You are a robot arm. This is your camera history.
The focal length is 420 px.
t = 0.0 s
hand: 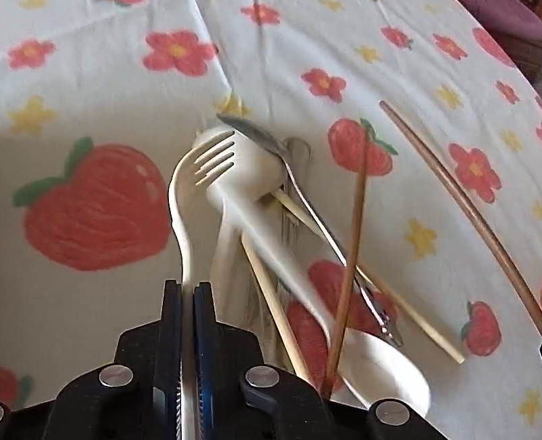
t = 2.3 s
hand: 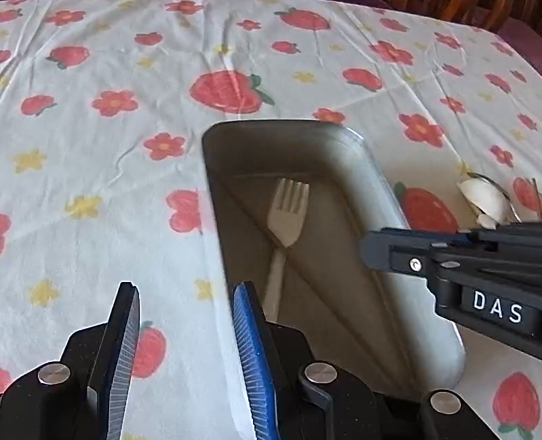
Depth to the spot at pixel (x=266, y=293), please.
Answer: 0.265 metres
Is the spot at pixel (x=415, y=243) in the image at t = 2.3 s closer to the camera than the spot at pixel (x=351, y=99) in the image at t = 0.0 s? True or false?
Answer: true
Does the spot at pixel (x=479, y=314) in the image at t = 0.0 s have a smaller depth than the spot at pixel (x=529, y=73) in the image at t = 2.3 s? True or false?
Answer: true
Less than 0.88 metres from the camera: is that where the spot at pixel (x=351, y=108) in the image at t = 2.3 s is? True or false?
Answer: true
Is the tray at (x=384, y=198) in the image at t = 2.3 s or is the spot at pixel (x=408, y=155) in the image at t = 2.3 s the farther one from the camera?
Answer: the spot at pixel (x=408, y=155) in the image at t = 2.3 s
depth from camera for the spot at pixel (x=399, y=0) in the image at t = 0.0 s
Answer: 0.435 metres
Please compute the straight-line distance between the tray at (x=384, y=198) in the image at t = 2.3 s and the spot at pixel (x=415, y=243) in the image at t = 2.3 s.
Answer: 0.095 metres
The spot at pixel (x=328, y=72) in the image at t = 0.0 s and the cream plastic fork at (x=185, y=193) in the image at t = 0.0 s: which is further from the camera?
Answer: the spot at pixel (x=328, y=72) in the image at t = 0.0 s
